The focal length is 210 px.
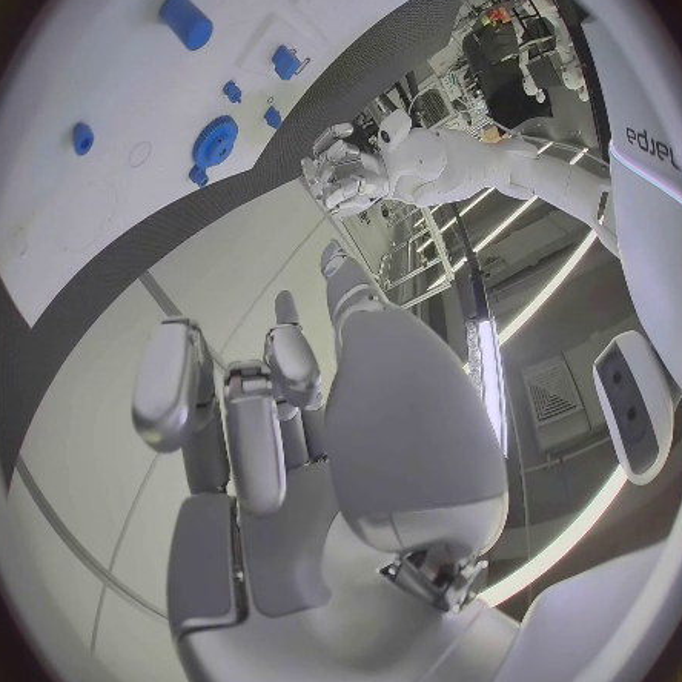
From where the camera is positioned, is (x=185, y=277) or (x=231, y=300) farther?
(x=231, y=300)

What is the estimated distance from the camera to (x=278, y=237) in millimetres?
1204

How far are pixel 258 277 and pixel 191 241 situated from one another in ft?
1.355

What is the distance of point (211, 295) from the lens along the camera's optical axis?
3.020 ft

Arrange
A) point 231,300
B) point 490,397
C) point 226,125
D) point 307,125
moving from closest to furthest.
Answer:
point 226,125 < point 307,125 < point 490,397 < point 231,300

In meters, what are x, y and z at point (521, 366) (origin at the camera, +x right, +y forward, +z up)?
(2.235, 1.989, -0.258)

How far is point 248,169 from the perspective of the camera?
0.340 metres

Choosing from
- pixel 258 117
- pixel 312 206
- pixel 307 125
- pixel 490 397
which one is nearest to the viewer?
pixel 258 117

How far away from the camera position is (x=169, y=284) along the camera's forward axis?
752 mm

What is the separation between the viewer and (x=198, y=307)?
87.3 cm

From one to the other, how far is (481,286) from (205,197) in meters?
0.823

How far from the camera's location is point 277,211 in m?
1.176

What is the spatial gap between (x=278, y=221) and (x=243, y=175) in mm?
921

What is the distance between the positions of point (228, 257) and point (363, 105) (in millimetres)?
864

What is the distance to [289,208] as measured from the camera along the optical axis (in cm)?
124.1

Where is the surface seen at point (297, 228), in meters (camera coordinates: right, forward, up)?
(-0.296, 1.303, 0.607)

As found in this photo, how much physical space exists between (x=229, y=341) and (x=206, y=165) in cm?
91.0

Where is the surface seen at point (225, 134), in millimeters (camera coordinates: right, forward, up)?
(-139, 178, 196)

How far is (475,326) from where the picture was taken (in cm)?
62.7

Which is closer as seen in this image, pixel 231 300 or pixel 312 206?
pixel 231 300

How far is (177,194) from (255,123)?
0.457 feet

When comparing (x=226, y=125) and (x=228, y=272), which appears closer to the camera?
(x=226, y=125)

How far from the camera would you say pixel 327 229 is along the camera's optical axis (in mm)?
1517
